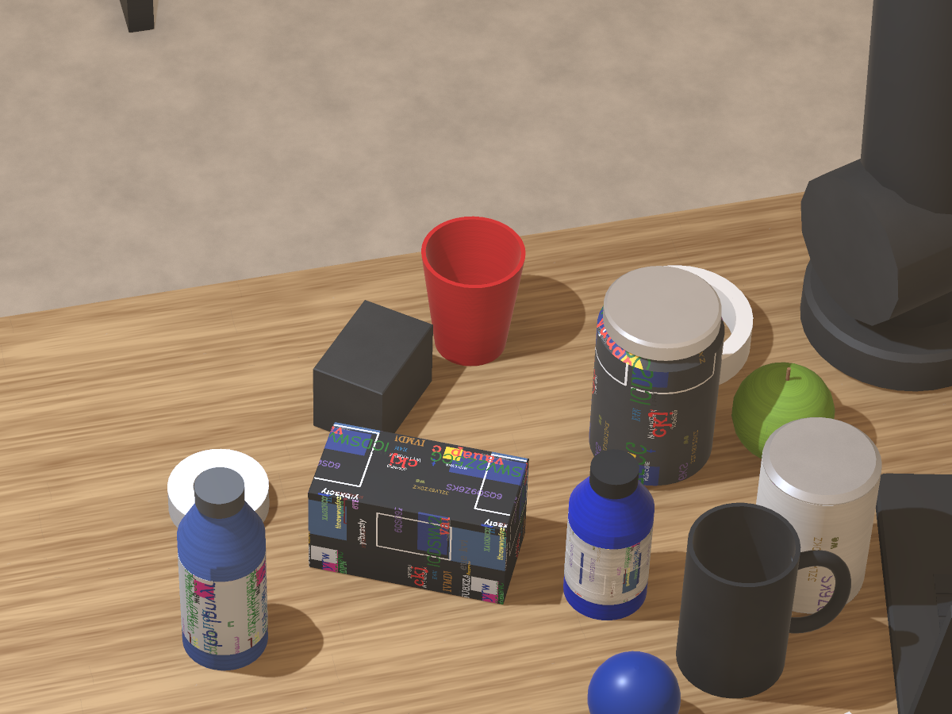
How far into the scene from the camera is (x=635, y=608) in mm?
2161

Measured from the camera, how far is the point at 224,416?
7.461 ft

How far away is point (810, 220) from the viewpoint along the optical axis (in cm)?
229.3

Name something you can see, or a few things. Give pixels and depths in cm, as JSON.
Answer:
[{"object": "bottle", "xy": [222, 574], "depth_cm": 205.7}]

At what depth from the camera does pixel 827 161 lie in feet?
12.780

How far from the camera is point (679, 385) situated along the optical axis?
216.9 centimetres

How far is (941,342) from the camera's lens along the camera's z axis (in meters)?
2.292

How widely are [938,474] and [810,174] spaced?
1.668 metres

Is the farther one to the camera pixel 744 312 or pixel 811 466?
pixel 744 312

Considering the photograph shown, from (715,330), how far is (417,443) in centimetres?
20.2

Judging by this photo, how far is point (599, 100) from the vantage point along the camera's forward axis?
12.991 ft

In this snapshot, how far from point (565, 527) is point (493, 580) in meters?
0.084

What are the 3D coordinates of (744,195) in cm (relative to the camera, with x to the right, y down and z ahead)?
(30.2, -18.2, 385.1)

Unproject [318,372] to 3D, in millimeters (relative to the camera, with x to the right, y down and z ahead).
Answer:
(-103, 10, 2231)

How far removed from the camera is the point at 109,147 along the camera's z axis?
12.727ft

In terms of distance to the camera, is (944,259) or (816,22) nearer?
(944,259)

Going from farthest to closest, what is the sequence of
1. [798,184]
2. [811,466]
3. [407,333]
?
[798,184] > [407,333] > [811,466]

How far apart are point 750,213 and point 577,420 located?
24.3 cm
